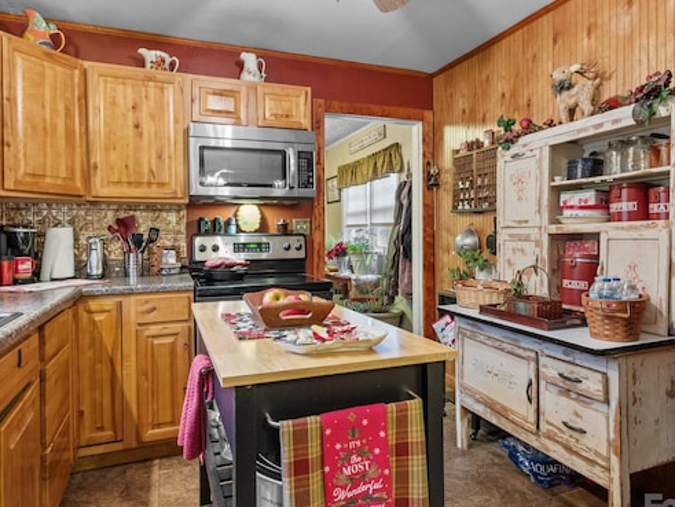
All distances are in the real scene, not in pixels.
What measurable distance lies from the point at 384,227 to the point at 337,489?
14.7 ft

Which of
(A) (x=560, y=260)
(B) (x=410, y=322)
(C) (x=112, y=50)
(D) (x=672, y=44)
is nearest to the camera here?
(D) (x=672, y=44)

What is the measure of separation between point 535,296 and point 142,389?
221 cm

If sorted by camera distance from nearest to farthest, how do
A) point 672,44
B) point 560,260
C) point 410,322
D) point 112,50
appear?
point 672,44 < point 560,260 < point 112,50 < point 410,322

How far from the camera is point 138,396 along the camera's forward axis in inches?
103

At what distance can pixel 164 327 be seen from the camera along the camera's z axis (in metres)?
2.64

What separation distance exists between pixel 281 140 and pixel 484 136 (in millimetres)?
1434

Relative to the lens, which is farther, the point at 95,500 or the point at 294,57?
the point at 294,57

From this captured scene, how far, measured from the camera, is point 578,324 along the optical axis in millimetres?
2108

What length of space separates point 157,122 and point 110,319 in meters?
1.25

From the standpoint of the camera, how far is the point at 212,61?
330cm

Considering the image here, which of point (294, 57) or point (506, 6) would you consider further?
point (294, 57)

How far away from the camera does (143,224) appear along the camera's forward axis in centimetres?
319

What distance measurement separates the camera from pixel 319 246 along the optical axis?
3.56 meters

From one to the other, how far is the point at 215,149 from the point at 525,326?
7.01 feet

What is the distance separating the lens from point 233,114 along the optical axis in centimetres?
309

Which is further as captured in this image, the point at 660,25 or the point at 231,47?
the point at 231,47

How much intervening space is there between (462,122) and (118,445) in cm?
317

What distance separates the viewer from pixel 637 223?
6.47 ft

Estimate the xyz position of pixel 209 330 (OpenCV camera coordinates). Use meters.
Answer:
(-0.41, 0.25, 1.48)

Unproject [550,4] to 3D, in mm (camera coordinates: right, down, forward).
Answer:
(1270, -1483, 2673)

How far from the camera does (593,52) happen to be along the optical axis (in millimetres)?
2472

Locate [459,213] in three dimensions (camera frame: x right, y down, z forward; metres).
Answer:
(0.95, -0.31, 3.53)
